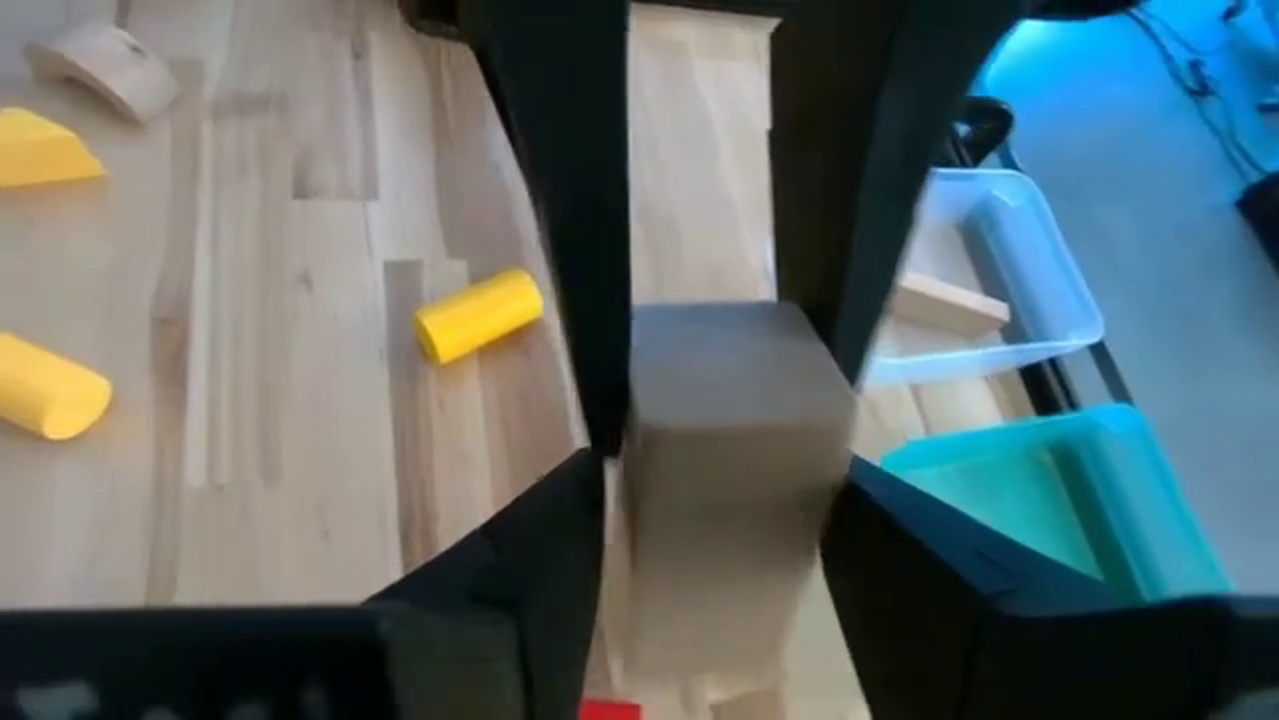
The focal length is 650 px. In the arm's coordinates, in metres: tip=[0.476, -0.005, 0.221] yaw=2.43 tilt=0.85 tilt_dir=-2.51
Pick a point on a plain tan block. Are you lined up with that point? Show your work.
Plain tan block: at (734, 459)
Spot straight below the gripper: (716, 474)
Offset right in the image ≈ -0.006 m (measured parallel to the ground, though from here the point appears right of the landing spot)
Offset up in the image ≈ -0.005 m (measured parallel to the ground, though from here the point appears above the landing spot)
Image right, in the arm's axes = (cos(yaw), sin(yaw)) = (cos(2.43), sin(2.43)) = (-0.757, 0.653)
Image up, in the arm's axes = (-sin(yaw), cos(yaw)) = (-0.653, -0.757)
Move = offset right × image right + offset up × image up = -0.006 × (-0.757, 0.653) + (-0.005) × (-0.653, -0.757) = (0.008, 0.000) m
Target = tip + move = (0.476, -0.005) + (0.008, 0.000) = (0.484, -0.005) m
Length of the move = √(0.008² + 0.000²) = 0.008 m
Lined up (within 0.02 m)? 0.008 < 0.02, so yes
